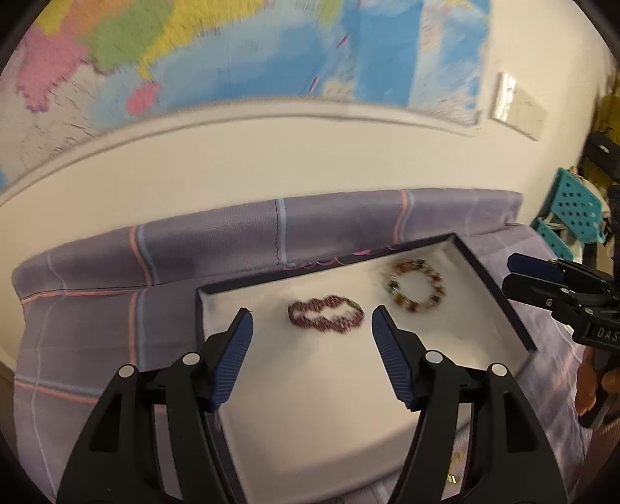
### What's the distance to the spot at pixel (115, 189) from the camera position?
Estimated at 184 mm.

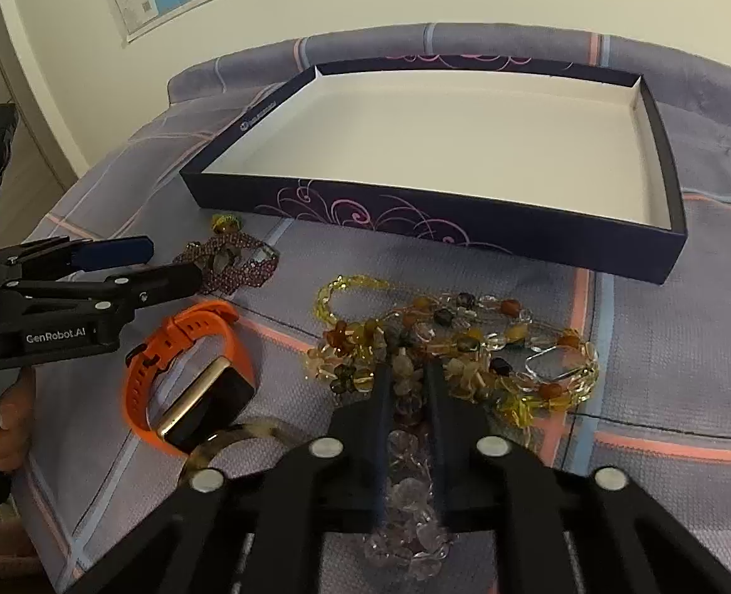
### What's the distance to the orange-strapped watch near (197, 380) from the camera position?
Estimated at 135 mm.

